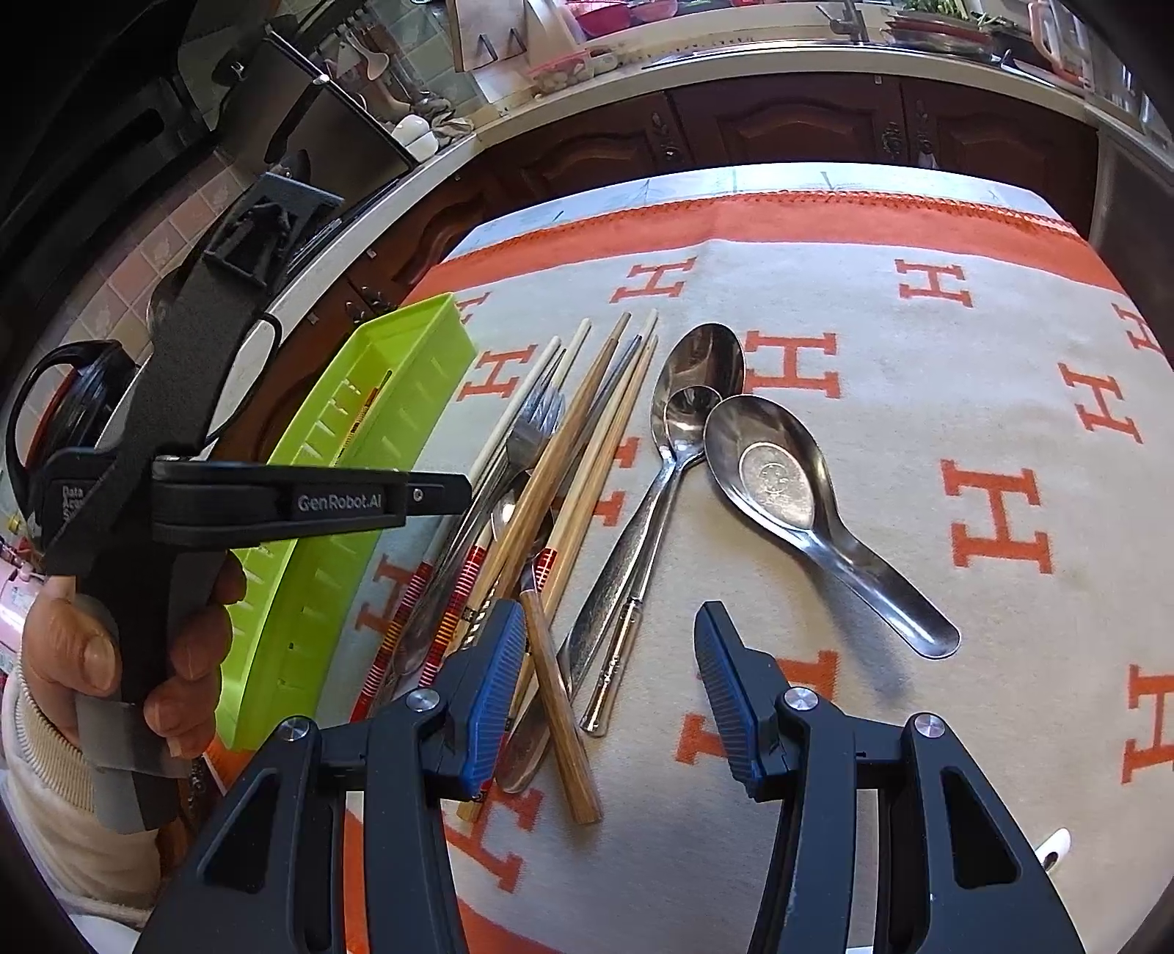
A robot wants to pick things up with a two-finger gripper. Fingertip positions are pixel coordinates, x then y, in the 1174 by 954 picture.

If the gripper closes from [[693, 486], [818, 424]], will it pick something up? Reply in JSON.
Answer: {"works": true}

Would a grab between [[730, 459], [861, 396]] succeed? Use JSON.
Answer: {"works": false, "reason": "finger_hits_object"}

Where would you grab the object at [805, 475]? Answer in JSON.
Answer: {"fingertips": [[685, 494], [822, 418]]}

